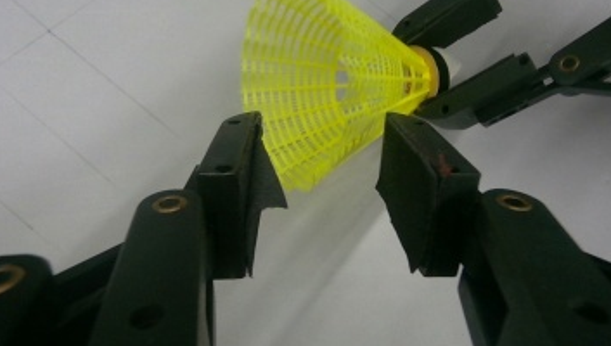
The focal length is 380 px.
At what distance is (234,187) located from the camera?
0.247 feet

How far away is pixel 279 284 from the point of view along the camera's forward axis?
147mm

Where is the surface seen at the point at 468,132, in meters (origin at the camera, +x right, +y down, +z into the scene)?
(0.079, -0.020, 0.182)

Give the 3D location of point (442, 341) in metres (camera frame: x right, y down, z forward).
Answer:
(0.055, 0.068, 0.151)

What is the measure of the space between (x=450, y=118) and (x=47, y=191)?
0.498 feet

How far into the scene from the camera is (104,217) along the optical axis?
143 millimetres

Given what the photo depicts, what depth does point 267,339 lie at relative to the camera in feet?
0.459

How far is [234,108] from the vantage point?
0.542ft

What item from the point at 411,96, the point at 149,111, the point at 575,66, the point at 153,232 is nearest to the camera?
the point at 153,232

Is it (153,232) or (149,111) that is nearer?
(153,232)

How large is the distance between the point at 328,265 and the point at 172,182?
0.071m

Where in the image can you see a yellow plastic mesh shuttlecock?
[324,71]

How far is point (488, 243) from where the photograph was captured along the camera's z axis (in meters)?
0.069

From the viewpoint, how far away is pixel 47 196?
0.141 metres

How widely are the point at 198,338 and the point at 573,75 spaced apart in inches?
4.75

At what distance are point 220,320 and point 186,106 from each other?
8.9 centimetres

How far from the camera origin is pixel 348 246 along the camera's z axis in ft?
0.511

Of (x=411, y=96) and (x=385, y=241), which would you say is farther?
(x=385, y=241)
